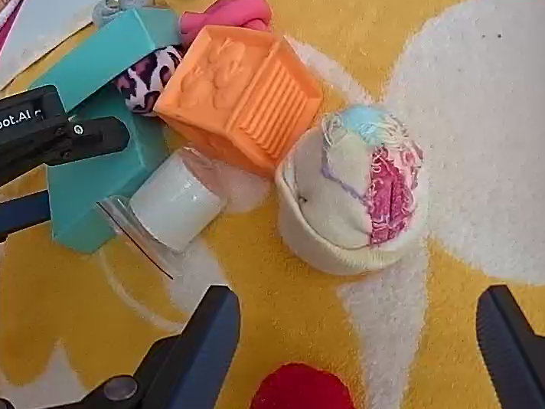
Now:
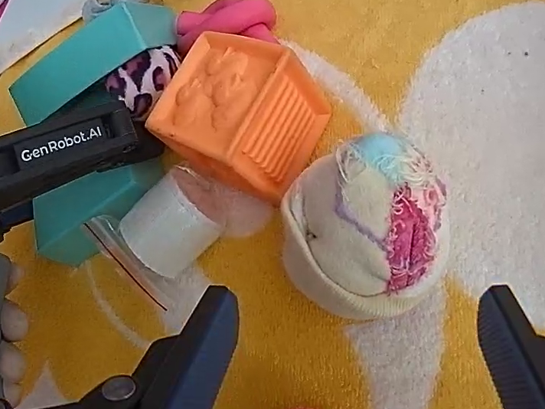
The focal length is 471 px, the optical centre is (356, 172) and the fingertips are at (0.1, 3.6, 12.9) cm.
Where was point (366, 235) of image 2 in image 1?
[348, 192]
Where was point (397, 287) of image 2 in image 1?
[379, 240]
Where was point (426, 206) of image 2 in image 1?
[403, 166]
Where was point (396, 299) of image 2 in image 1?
[378, 252]
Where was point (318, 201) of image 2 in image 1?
[307, 167]
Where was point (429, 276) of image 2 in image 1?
[408, 230]
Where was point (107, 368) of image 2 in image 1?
[116, 348]
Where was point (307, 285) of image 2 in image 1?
[300, 246]
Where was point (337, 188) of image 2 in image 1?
[322, 152]
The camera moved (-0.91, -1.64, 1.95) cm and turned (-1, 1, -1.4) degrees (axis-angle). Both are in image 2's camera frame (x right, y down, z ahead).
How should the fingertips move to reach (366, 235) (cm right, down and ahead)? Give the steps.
Match in image 1: (348, 192)
Lens distortion: small
With the camera's turn undone = (348, 192) rotated by (1, -1, 1.4) degrees = (339, 183)
Parallax in y = 183 - 235 = -52 px
Pixels from centre = 183 - 172 = 11 px
Depth = (focal length * move down - pixels from centre * move ahead) / parallax = (471 * (-1.64) - 11 * 1.95) / (-52) = (-772.44 - 21.45) / (-52) = -793.89 / (-52) = 15.3 cm
Right of the camera = (x - centre x) * depth / focal length = (366 - 356) * 15.3 / 471 = 0.3 cm
Down from the camera = (y - centre y) * depth / focal length = (235 - 172) * 15.3 / 471 = 2.0 cm
From the fingertips = (right, down, depth) - fingertips = (0.3, 2.0, 15.3) - (0.1, 3.6, 12.9) = (0.2, -1.6, 2.4) cm
Would the fingertips close on that exact spot? no
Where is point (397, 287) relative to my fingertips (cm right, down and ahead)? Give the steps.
Match in image 1: (379, 240)
Lens distortion: small
With the camera's turn undone = (379, 240) rotated by (1, -1, 1.4) degrees = (369, 232)
Parallax in y = 232 - 287 = -55 px
Pixels from centre = 232 - 172 = 60 px
Depth = (focal length * move down - pixels from centre * move ahead) / parallax = (471 * (-1.64) - 60 * 1.95) / (-55) = (-772.44 - 117) / (-55) = -889.44 / (-55) = 16.2 cm
Right of the camera ≈ 1.5 cm
Down from the camera ≈ 4.1 cm
From the fingertips = (right, down, depth) - fingertips = (1.5, 4.1, 16.2) - (0.1, 3.6, 12.9) = (1.4, 0.5, 3.3) cm
Would the fingertips close on that exact spot? no
